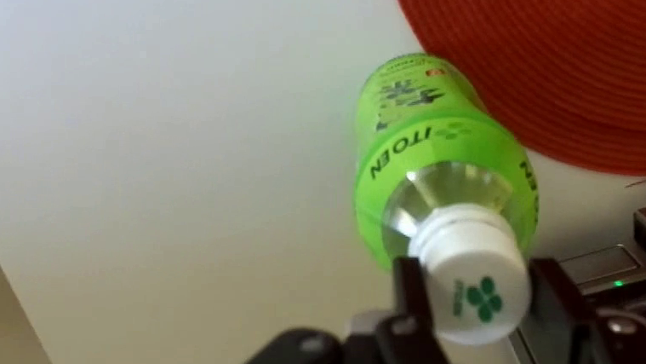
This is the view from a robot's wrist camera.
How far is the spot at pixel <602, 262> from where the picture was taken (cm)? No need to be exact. about 36 cm
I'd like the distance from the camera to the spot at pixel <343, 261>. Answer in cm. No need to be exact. about 40 cm
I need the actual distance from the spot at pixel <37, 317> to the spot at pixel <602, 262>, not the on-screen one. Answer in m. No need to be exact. about 0.36 m
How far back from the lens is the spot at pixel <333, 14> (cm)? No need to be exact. about 34 cm
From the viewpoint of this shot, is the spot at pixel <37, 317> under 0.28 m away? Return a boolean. false
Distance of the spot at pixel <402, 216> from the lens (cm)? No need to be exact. about 19 cm
